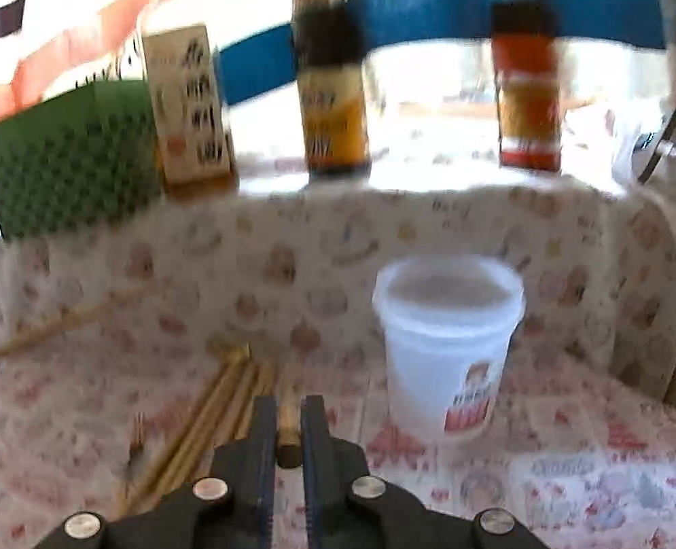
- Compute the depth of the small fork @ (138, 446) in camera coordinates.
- It's about 26.1 centimeters away.
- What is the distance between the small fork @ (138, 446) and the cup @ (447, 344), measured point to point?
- It comes to 22.7 centimeters.
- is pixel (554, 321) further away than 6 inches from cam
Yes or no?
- yes
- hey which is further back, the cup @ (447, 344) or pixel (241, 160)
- Looks like pixel (241, 160).
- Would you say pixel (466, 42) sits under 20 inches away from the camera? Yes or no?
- yes
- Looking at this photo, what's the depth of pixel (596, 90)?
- 29.0 centimeters, roughly.
